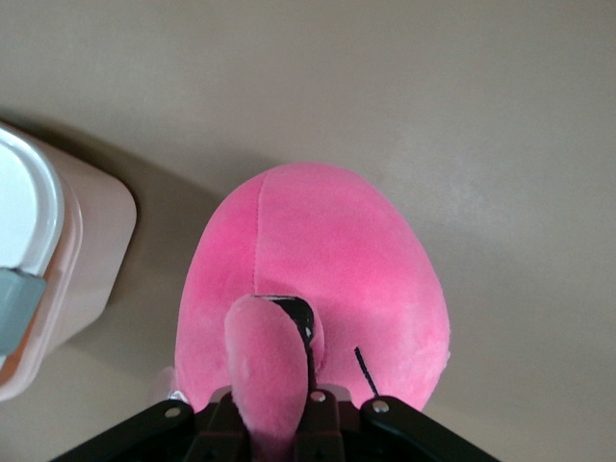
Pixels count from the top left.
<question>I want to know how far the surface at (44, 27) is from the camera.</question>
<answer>16.7 inches.</answer>
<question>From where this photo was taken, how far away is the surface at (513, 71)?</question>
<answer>14.8 inches.</answer>
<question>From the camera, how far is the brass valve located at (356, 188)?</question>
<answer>This image doesn't seem to have a brass valve in it.</answer>
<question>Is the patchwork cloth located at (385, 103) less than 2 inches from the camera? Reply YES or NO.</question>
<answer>I'd need a view that shows the patchwork cloth, and this one doesn't.</answer>
